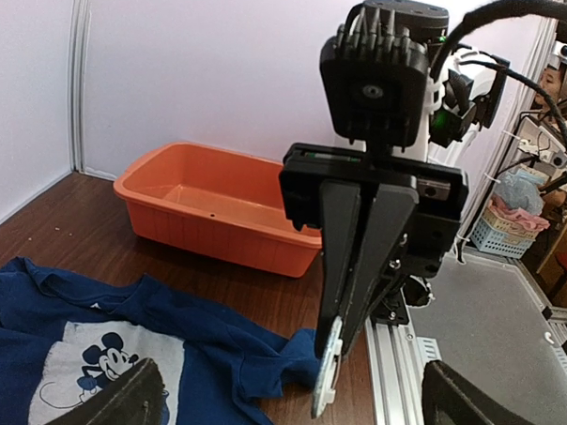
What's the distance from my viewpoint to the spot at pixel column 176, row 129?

688 millimeters

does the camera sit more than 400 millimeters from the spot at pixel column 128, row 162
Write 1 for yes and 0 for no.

1

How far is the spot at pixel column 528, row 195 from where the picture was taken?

672 millimeters

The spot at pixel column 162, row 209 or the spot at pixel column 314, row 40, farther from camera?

the spot at pixel column 314, row 40

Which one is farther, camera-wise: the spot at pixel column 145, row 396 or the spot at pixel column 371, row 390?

the spot at pixel column 371, row 390

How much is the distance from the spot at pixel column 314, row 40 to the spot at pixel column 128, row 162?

531 millimeters

